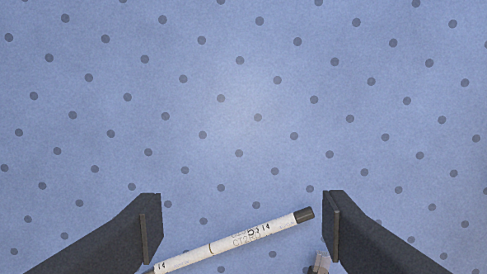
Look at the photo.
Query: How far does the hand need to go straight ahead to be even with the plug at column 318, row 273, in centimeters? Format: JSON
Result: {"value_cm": 8.5}
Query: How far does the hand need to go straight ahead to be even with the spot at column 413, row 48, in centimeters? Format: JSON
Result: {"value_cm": 10.2}
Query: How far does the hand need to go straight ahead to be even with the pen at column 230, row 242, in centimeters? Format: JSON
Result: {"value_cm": 8.8}
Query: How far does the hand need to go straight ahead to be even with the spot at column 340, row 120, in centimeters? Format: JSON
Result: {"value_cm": 10.0}
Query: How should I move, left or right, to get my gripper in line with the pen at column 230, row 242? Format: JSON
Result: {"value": "left"}
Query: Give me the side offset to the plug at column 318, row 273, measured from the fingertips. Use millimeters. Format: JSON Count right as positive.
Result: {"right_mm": 54}
